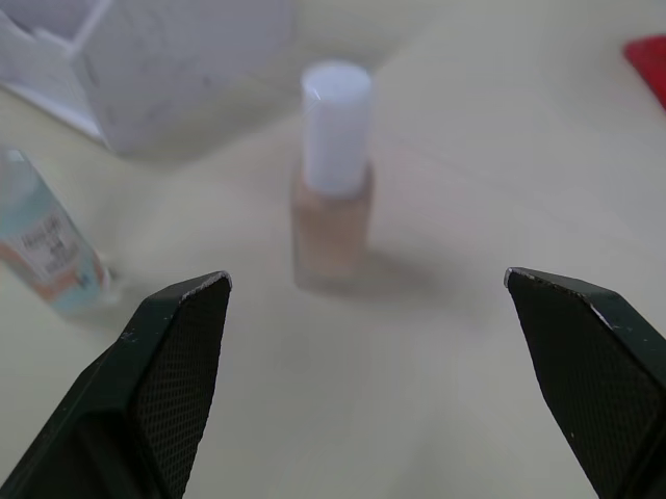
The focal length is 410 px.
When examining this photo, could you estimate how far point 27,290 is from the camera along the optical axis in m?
0.197

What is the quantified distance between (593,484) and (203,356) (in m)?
0.074

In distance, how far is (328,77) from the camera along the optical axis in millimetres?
132

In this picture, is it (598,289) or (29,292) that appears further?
(29,292)

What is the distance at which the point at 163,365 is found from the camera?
2.48 inches

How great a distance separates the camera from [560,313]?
7.9 cm

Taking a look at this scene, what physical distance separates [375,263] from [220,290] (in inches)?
4.89

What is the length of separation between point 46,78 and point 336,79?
22.3 cm

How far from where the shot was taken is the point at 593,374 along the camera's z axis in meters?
0.069

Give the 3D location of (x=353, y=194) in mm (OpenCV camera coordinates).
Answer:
(8, -21, 162)

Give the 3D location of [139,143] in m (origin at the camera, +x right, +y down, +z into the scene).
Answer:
(-0.126, -0.068, 0.265)

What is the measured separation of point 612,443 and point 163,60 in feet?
0.944

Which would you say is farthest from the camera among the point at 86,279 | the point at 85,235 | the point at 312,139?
the point at 85,235

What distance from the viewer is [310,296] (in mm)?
197

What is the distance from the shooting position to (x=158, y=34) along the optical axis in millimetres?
245

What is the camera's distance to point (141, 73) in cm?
24.8

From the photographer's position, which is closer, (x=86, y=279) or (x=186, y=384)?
(x=186, y=384)

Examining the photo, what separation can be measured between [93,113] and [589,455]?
277 millimetres

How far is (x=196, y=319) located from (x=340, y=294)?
0.125 meters

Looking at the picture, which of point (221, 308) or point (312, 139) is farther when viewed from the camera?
point (312, 139)

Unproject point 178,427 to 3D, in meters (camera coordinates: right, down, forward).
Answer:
(-0.026, 0.030, 0.068)

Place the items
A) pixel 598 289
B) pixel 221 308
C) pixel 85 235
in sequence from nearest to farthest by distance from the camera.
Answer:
1. pixel 598 289
2. pixel 221 308
3. pixel 85 235

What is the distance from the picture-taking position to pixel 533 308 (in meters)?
0.090
